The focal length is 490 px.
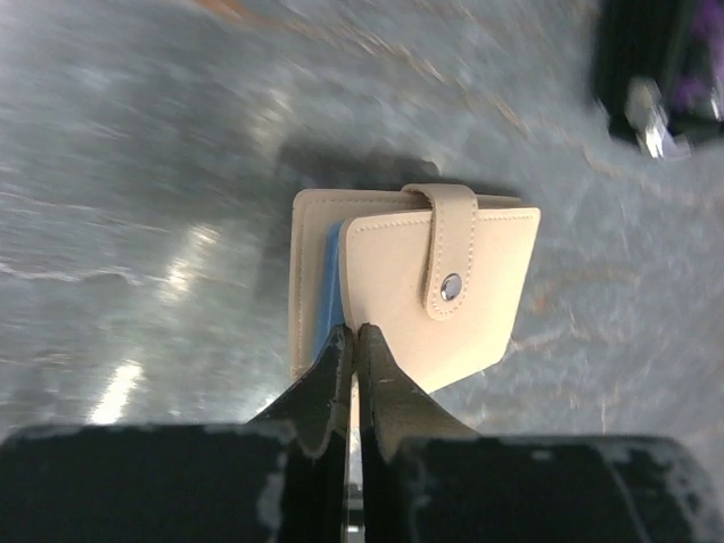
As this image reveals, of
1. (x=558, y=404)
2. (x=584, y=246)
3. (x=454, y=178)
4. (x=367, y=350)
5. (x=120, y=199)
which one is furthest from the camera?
(x=558, y=404)

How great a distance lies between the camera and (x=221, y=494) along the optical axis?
31mm

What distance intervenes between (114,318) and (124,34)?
87 mm

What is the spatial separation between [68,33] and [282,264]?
9.1 centimetres

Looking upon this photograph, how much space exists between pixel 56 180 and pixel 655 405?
1.330 feet

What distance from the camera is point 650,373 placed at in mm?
336

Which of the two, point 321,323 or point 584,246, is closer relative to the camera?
point 321,323

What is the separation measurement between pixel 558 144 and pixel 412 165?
0.065 metres

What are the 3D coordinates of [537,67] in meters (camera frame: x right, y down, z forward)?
(0.062, -0.072, 0.174)

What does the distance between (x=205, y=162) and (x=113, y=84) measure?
3.1cm

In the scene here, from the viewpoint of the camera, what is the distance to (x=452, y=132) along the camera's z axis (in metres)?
0.175

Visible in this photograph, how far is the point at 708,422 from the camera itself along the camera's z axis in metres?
0.433

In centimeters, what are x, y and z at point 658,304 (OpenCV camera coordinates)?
(17.7, 2.0, 29.2)

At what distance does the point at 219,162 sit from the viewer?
5.87 inches

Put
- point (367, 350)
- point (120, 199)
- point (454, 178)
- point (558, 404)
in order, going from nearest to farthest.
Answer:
point (367, 350) → point (120, 199) → point (454, 178) → point (558, 404)

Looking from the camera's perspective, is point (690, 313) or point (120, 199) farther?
point (690, 313)

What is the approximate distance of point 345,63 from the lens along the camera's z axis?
14.8 centimetres

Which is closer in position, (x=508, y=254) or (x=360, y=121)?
(x=360, y=121)

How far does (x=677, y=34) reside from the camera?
0.484ft

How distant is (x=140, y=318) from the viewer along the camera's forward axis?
0.166m

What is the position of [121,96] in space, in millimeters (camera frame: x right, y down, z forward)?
(-64, -46, 130)

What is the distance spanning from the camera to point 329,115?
154 millimetres

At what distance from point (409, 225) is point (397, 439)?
0.303 ft
